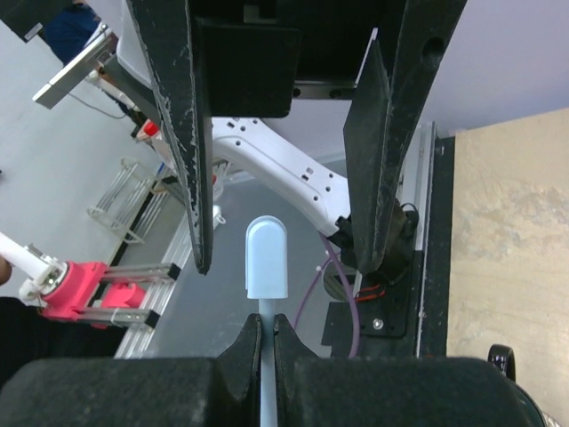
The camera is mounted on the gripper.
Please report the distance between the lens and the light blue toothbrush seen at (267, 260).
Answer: It's roughly 12.9 cm from the lens.
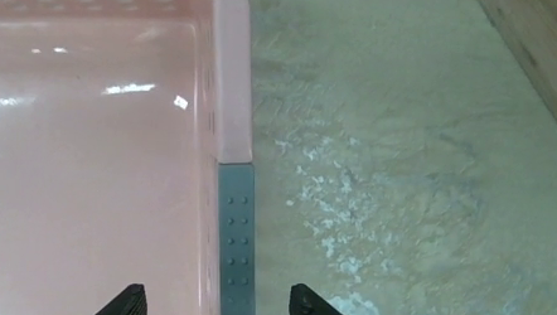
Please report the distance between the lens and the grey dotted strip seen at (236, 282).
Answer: It's roughly 16.5 cm from the lens.
